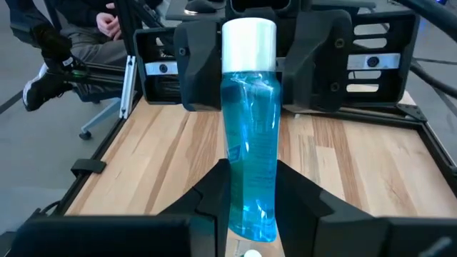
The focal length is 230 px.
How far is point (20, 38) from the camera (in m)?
0.558
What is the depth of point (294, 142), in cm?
53.5
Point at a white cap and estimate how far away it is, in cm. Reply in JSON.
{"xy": [248, 32], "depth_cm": 9.0}
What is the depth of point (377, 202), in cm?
43.9
